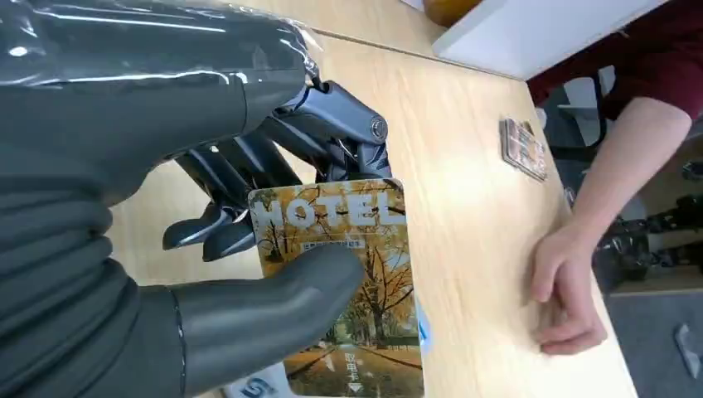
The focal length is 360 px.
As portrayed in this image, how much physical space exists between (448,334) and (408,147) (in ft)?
0.50

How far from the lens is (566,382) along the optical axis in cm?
34.8

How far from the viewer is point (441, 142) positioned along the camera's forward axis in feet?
1.09

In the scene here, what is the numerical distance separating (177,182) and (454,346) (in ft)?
0.73

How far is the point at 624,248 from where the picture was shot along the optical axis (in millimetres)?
1808

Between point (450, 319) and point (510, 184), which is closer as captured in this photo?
point (450, 319)

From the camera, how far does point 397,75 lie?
0.32 metres

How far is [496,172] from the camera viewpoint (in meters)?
0.38

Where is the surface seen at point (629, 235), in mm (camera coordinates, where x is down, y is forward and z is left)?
(173, 1776, -1376)

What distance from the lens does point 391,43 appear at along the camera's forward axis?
0.32 meters

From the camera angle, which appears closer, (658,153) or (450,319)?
(450,319)

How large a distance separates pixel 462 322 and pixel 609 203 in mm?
242

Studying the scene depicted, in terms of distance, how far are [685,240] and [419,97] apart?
1.93m

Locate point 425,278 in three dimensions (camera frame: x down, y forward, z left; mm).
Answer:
(59, 270, -52)

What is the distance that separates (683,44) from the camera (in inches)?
16.72

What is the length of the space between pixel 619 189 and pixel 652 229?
5.562 ft

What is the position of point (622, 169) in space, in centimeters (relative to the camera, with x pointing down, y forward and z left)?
(-3.6, 40.1, -30.2)

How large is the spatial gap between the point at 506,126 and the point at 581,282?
7.25 inches

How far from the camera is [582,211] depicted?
1.298 feet

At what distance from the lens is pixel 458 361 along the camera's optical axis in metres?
0.27

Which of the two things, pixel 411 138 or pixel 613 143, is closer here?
pixel 411 138
